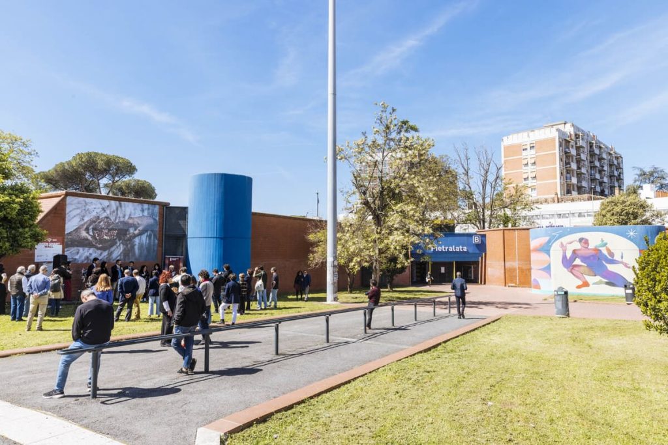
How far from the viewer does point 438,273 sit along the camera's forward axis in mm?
41156

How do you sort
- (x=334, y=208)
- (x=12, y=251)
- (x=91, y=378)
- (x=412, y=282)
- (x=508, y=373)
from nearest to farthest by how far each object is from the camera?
1. (x=91, y=378)
2. (x=508, y=373)
3. (x=12, y=251)
4. (x=334, y=208)
5. (x=412, y=282)

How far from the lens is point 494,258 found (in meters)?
36.8

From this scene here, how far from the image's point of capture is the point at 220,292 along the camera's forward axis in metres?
14.1

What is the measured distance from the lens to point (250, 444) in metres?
4.81

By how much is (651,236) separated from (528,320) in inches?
623

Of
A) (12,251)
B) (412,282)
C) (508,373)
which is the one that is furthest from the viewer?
(412,282)

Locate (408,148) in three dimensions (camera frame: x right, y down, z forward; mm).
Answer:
(4322, -4303, 23875)

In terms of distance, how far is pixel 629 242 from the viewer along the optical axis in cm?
2575

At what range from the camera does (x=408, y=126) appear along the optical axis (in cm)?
2398

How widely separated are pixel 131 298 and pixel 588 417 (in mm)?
12025

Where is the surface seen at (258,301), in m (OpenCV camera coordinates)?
(-3.29, 3.42, 17.88)

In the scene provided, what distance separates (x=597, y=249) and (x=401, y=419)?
87.0ft

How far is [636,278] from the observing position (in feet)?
29.9

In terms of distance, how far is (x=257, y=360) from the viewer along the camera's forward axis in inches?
342

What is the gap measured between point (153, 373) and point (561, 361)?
8434 millimetres

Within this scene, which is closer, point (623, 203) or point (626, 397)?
point (626, 397)

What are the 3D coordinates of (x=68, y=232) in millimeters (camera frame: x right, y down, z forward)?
(-12242, 482, 19047)

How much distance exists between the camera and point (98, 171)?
58.0 meters

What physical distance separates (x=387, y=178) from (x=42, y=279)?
18075 mm

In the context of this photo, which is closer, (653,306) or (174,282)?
(653,306)

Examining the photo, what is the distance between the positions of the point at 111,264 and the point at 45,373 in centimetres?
1376

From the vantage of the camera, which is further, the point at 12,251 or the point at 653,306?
the point at 12,251
